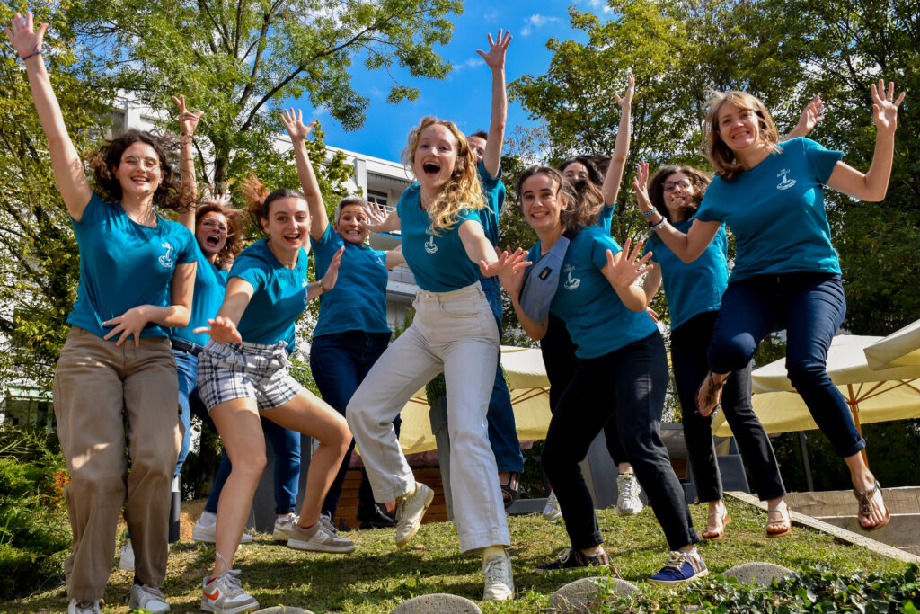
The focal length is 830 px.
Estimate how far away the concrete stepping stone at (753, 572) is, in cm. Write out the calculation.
Edge pixels: (723, 572), (785, 575)
Physical size ~ 25.8 cm
Apparent size = sqrt((785 - 723)**2 + (575 - 572)**2) = 62 px
Depth = focal length * physical size / apparent size = 830 * 25.8 / 62 = 345.4 cm
